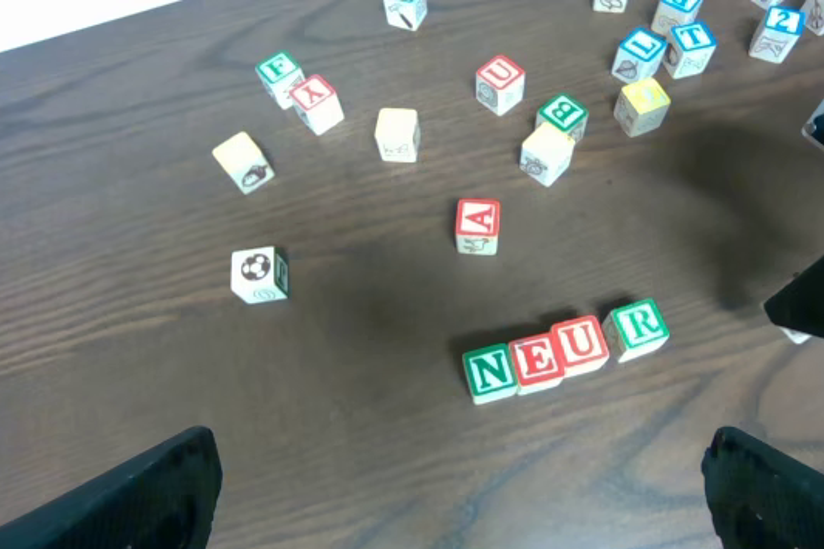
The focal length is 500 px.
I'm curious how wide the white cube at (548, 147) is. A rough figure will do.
4 cm.
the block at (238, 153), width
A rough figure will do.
3 cm.
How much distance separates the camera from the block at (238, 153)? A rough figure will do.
39 cm.
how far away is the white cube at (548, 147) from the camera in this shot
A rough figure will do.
38 cm.
